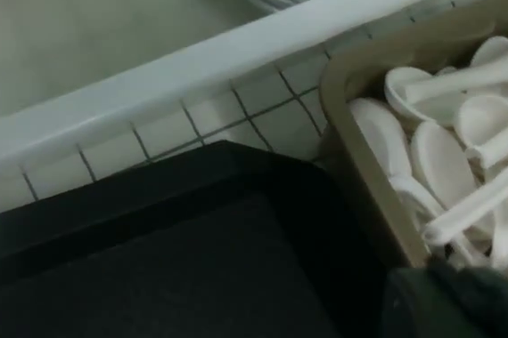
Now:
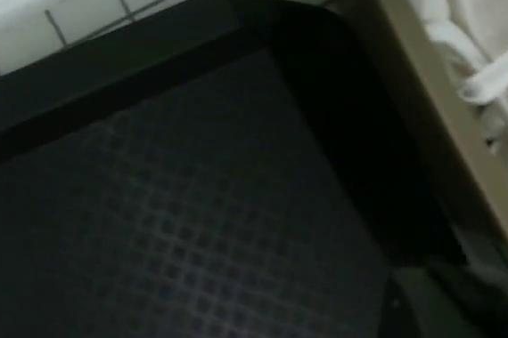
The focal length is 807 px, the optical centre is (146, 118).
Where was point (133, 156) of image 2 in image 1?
[145, 277]
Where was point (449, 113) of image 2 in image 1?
[410, 248]
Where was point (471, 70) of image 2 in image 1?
[430, 217]
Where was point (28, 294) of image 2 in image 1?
out of view
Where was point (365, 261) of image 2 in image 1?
out of view
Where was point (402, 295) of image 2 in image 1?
on the gripper
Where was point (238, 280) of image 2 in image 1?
out of view
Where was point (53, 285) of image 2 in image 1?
out of view
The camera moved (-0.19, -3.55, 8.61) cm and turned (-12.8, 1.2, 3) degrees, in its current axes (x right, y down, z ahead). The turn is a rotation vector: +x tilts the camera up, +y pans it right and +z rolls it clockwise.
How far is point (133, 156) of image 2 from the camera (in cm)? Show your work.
Same point in image 1: (145, 277)
Lens distortion: small
Corrected for the turn = (145, 277) rotated by (12.8, -1.2, -3) degrees = (132, 95)
Disparity in y = 95 − 156 = -61 px
Pixels from centre = 95 − 118 = -23 px
Depth = (focal length × move down − pixels from centre × move ahead) ÷ disparity = (807 × (-3.55) − (-23) × 8.61) ÷ (-61) = (-2864.85 − (-198.03)) ÷ (-61) = -2666.82 ÷ (-61) = 43.7 cm
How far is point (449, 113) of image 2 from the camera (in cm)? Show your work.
Same point in image 1: (410, 248)
Lens distortion: small
Corrected for the turn = (410, 248) rotated by (12.8, -1.2, -3) degrees = (391, 53)
Disparity in y = 53 − 113 = -60 px
Pixels from centre = 53 − 118 = -65 px
Depth = (focal length × move down − pixels from centre × move ahead) ÷ disparity = (807 × (-3.55) − (-65) × 8.61) ÷ (-60) = (-2864.85 − (-559.65)) ÷ (-60) = -2305.2 ÷ (-60) = 38.4 cm
